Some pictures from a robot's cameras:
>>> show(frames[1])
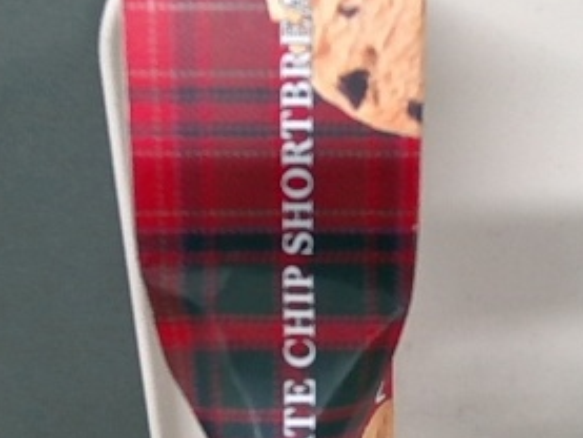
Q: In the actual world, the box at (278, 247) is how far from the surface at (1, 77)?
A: 5.7 in
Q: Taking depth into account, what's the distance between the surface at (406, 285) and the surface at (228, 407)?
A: 1.2 in
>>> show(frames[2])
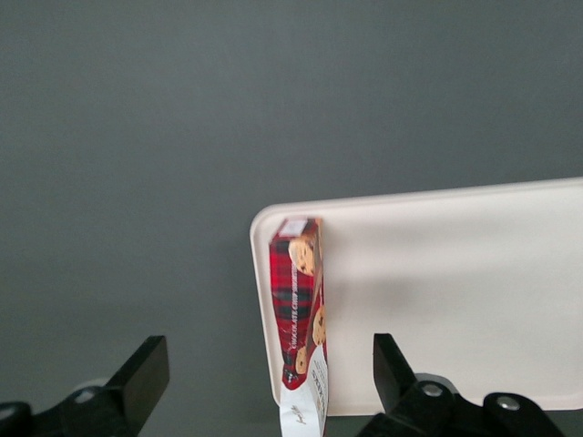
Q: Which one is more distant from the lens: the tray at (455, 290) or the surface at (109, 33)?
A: the tray at (455, 290)
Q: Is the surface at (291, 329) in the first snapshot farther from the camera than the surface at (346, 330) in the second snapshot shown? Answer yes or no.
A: no
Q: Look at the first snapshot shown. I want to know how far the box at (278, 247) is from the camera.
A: 4.4 in
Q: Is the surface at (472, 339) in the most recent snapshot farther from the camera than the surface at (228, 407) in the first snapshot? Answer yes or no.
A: yes
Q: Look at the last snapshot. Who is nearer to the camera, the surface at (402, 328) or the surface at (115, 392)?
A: the surface at (115, 392)
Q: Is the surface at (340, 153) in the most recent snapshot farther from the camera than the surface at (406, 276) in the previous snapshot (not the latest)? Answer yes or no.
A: yes
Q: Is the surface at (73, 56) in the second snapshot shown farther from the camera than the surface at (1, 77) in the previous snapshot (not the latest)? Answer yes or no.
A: yes
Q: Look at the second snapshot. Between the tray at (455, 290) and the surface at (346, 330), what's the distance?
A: 5.1 in
